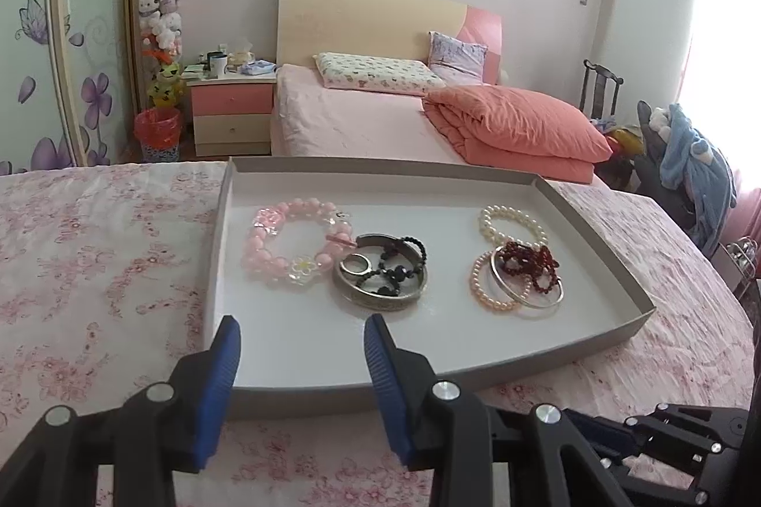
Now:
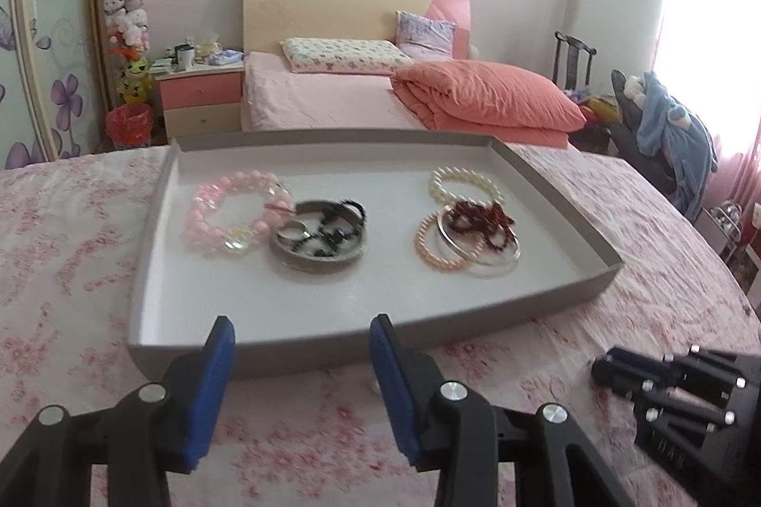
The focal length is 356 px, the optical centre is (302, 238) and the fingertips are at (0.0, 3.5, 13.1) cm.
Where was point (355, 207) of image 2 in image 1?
[415, 244]
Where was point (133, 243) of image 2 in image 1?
[189, 266]
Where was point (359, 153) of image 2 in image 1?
[413, 186]
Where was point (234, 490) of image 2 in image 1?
out of view
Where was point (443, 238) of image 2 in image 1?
[496, 279]
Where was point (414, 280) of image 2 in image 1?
[470, 320]
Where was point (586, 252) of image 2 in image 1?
[621, 295]
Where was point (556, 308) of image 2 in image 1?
[592, 351]
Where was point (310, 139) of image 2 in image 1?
[364, 168]
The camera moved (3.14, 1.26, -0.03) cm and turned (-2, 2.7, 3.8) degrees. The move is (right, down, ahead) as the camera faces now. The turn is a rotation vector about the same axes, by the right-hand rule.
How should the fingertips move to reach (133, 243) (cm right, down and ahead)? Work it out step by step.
In image 1: (189, 266)
Lens distortion: too large to triangulate
Depth ≈ 23.2 cm
Right of the camera ≈ -12.0 cm
Down from the camera ≈ 0.3 cm
Offset = (right, down, depth) - fingertips = (-12.0, 0.3, 23.2) - (0.0, 3.5, 13.1) = (-12.0, -3.2, 10.1) cm
Between the fingers? no
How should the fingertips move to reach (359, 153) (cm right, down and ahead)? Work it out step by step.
In image 1: (413, 186)
Lens distortion: too large to triangulate
Depth ≈ 32.1 cm
Right of the camera ≈ 5.3 cm
Down from the camera ≈ -7.9 cm
Offset = (right, down, depth) - fingertips = (5.3, -7.9, 32.1) - (0.0, 3.5, 13.1) = (5.3, -11.4, 19.0) cm
Between the fingers? no
